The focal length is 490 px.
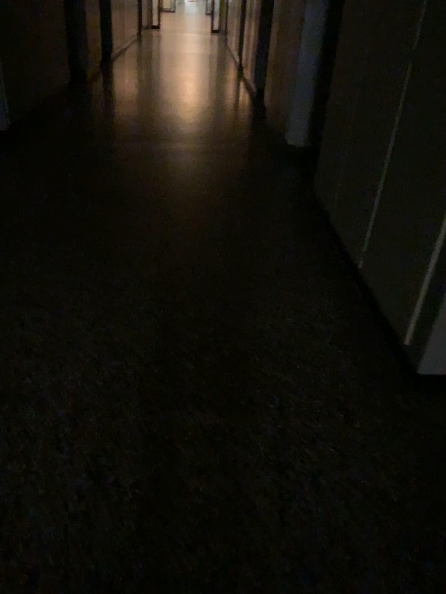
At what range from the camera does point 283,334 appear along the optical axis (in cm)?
229

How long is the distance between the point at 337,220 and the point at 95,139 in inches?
113

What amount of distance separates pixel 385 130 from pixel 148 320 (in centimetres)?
142

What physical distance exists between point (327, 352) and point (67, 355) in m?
1.12

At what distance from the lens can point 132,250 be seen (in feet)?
9.57

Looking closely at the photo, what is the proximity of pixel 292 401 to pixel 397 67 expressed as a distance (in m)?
1.53

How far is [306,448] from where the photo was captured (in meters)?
1.72

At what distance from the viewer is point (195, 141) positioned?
16.3 feet

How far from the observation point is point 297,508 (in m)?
1.51

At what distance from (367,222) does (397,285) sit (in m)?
0.49

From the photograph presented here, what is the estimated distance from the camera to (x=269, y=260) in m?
2.92

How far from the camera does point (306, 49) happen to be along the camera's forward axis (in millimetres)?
4504

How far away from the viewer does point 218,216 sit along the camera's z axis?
346cm

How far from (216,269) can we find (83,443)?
1.36 metres

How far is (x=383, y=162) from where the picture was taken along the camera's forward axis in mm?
2299

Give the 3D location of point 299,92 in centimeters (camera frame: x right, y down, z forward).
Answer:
(73, -188, 467)

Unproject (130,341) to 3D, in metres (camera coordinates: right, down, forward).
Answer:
(-0.41, 0.22, 2.18)

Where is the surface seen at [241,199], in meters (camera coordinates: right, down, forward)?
(0.15, -0.69, 3.75)
